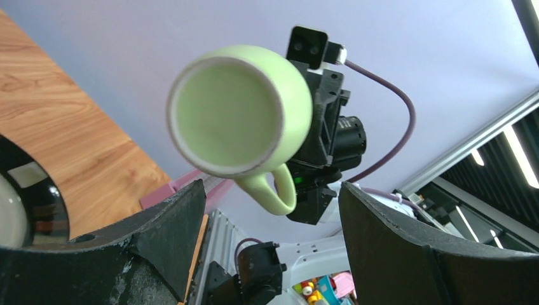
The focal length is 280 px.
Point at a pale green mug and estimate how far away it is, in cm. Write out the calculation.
Position in the image: (240, 105)
Endpoints: (167, 112), (305, 137)
Apparent span = sqrt((305 - 167)^2 + (137 - 112)^2) = 140 px
Actual span ≈ 6.6 cm
Depth = focal length * actual span / apparent span = 280 * 6.6 / 140 = 13.2 cm
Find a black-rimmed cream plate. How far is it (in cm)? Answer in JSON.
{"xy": [34, 220], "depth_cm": 26.9}
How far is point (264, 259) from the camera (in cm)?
46.1
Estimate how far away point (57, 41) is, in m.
0.612
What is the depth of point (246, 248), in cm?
48.5
